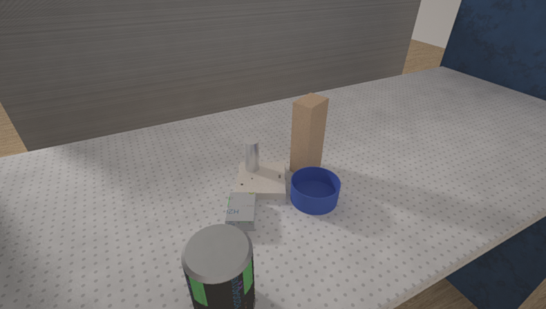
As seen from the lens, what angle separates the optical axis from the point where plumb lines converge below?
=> 55 degrees
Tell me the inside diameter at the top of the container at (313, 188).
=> 8.2 centimeters
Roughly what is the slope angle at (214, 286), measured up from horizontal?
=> 88 degrees
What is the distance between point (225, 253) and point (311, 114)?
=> 27.9 centimeters
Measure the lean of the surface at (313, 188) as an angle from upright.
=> 90 degrees
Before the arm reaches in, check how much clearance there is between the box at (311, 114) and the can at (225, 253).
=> 23.9 centimeters
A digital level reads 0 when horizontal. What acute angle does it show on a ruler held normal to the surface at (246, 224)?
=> 1 degree
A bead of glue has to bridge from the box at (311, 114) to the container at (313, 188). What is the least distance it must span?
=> 1.2 centimeters
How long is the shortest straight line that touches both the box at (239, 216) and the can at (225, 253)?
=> 8.0 centimeters
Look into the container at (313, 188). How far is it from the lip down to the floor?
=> 3.2 centimeters
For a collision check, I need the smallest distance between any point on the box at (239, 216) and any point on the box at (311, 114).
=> 10.8 centimeters
